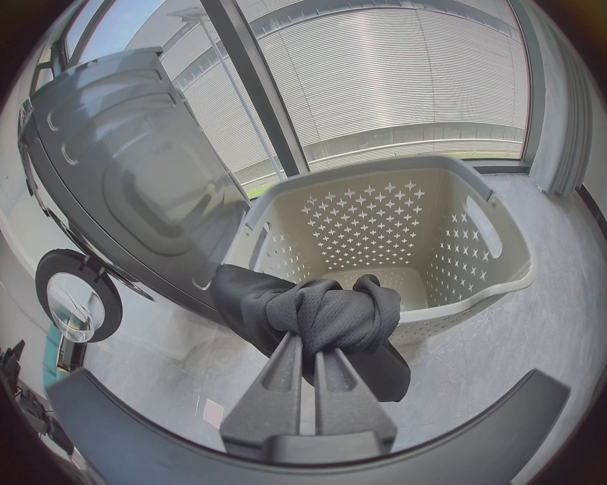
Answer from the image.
The distance from the camera to the spot at pixel x=189, y=150 exceeds that to the spot at pixel x=449, y=223 by 73 mm.
Going straight from the cream laundry basket at x=442, y=309 to the spot at pixel x=395, y=122 covers 838 mm.
A straight line from the spot at pixel x=385, y=225 to the spot at pixel x=271, y=101 would be 604 mm long.
Between the spot at pixel x=377, y=165 and the cream laundry basket at x=442, y=309, the one lying at greater depth is the spot at pixel x=377, y=165.
Of the spot at pixel x=395, y=122 and the spot at pixel x=271, y=101, the one nearer the lens is the spot at pixel x=271, y=101.
The camera is separated from the spot at pixel x=385, y=225 by 357 mm.
